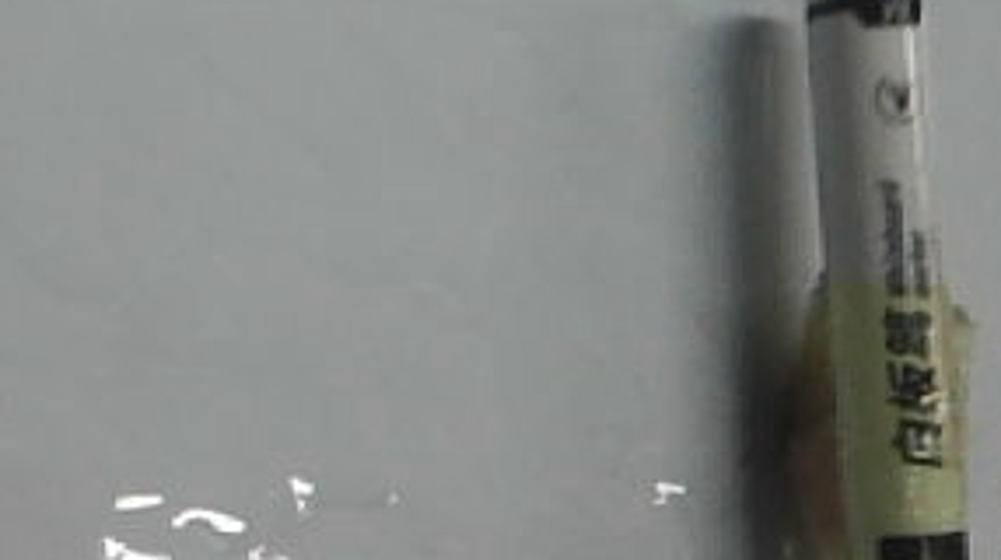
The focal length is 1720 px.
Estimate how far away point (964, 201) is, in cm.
26.1
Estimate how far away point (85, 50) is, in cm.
21.4
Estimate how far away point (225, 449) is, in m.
0.22
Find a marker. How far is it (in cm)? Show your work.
Location: (897, 327)
Edge pixels: (841, 461), (963, 450)
Apparent size = sqrt((963 - 841)**2 + (461 - 450)**2) = 122 px
Physical size ~ 1.5 cm
Depth = focal length * physical size / apparent size = 1720 * 1.5 / 122 = 21.1 cm
